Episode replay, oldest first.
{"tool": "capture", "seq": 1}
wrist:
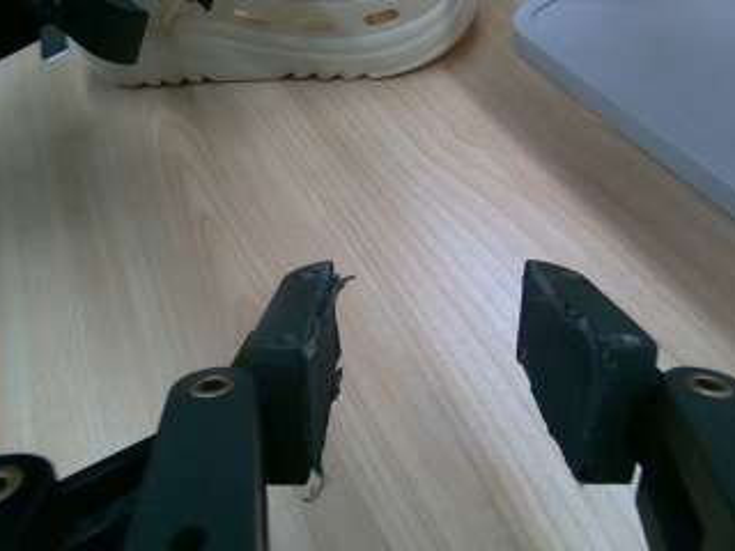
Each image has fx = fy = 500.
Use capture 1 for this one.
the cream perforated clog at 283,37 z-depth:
278 mm
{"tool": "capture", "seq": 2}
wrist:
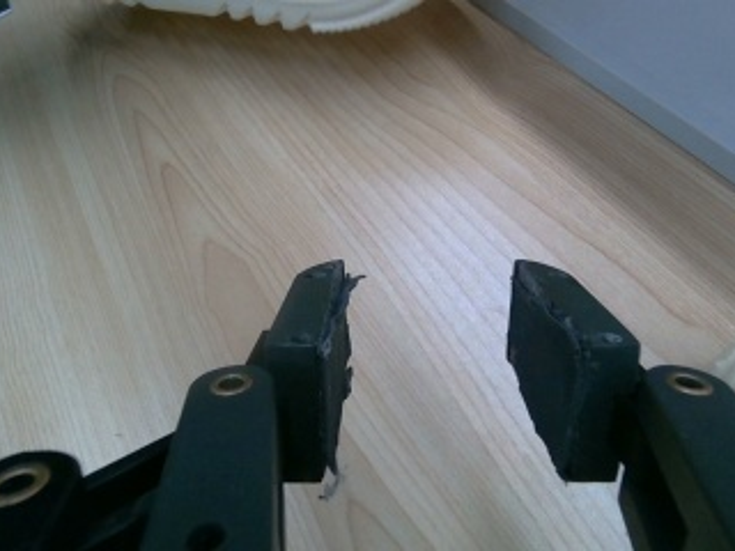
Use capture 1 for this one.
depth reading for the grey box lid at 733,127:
196 mm
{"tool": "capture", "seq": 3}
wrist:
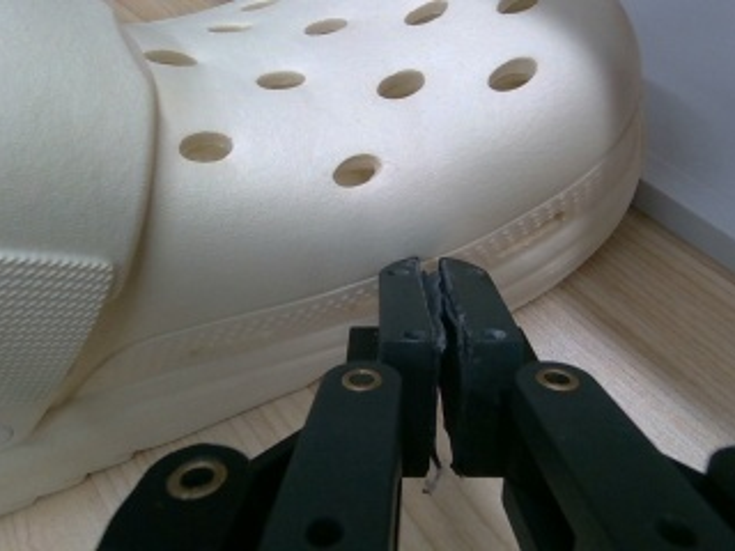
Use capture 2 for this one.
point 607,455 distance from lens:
76 mm
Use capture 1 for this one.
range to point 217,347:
215 mm
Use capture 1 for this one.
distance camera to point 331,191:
243 mm
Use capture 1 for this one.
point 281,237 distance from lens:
237 mm
